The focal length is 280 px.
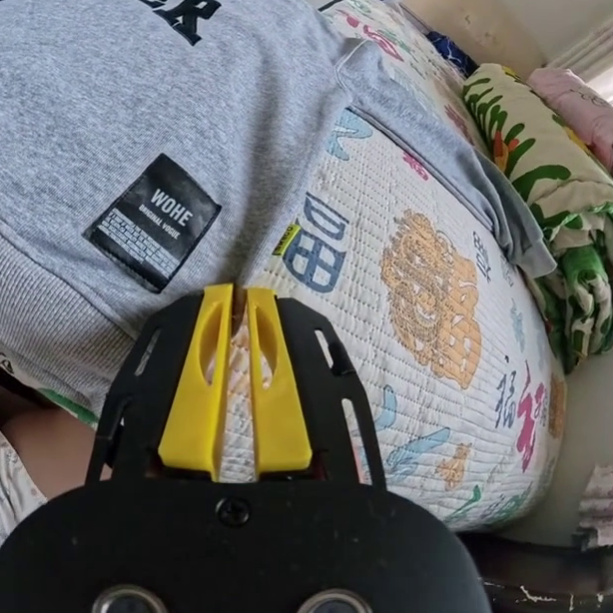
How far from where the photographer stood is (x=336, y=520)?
4.7 centimetres

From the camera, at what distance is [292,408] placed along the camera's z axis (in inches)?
2.90

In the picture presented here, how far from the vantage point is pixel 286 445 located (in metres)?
0.065

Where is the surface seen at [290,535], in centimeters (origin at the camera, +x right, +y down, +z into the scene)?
(0.0, 4.3, 4.3)

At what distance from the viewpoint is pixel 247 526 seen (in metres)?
0.043

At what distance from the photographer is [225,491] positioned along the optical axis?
0.156 ft

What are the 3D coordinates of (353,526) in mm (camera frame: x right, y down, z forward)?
(12, 43, 47)

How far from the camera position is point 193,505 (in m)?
0.044

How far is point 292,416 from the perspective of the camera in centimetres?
7.2

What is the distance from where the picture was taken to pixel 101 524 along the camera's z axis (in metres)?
0.034

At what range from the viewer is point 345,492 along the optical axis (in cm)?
5.2
